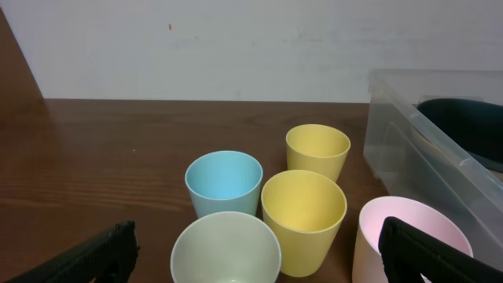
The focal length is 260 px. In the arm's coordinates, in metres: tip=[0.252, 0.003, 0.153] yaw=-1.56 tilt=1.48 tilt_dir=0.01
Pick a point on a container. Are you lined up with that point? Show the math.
Container: pixel (430, 173)
Where the gripper would land, going straight down: below the image
Offset right in the image ≈ 0.171 m
Offset up in the image ≈ 0.127 m
Image right, in the arm's axes = (cos(yaw), sin(yaw)) = (cos(-1.56), sin(-1.56)) = (0.011, -1.000)
Image up, in the arm's axes = (-sin(yaw), cos(yaw)) = (1.000, 0.011)
Move = offset right * image right + offset up * image up = 0.171 * (0.011, -1.000) + 0.127 * (1.000, 0.011) = (0.129, -0.170) m
Goal = tip + move = (0.252, 0.003) + (0.129, -0.170) = (0.381, -0.167) m
Distance to move = sqrt(0.129^2 + (-0.170)^2) = 0.213 m
Lined up (within 0.02 m)? 0.213 >= 0.02, so no
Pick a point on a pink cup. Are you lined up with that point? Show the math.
Pink cup: pixel (407, 209)
Where the gripper would land, going straight down: below the image
Offset right in the image ≈ 0.139 m
Offset up in the image ≈ 0.097 m
Image right, in the arm's axes = (cos(yaw), sin(yaw)) = (cos(-1.56), sin(-1.56)) = (0.011, -1.000)
Image up, in the arm's axes = (-sin(yaw), cos(yaw)) = (1.000, 0.011)
Move = offset right * image right + offset up * image up = 0.139 * (0.011, -1.000) + 0.097 * (1.000, 0.011) = (0.099, -0.138) m
Goal = tip + move = (0.252, 0.003) + (0.099, -0.138) = (0.351, -0.135) m
Distance to move = sqrt(0.099^2 + (-0.138)^2) = 0.170 m
Lined up (within 0.02 m)? 0.170 >= 0.02, so no
